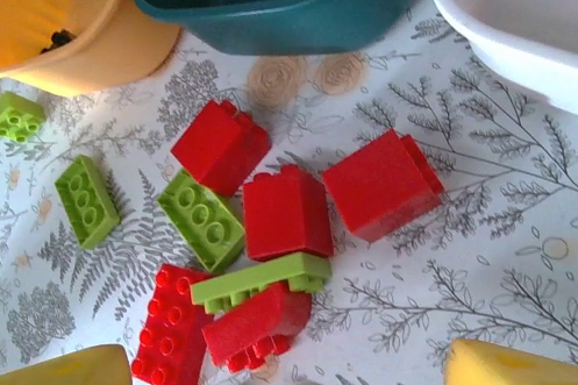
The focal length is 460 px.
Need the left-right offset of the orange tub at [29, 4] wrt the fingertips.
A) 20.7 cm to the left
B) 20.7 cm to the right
A
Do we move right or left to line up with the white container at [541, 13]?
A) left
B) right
B
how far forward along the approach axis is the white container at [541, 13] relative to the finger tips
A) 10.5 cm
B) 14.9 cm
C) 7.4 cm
B
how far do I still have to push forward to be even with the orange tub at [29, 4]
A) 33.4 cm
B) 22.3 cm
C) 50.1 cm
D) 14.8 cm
A
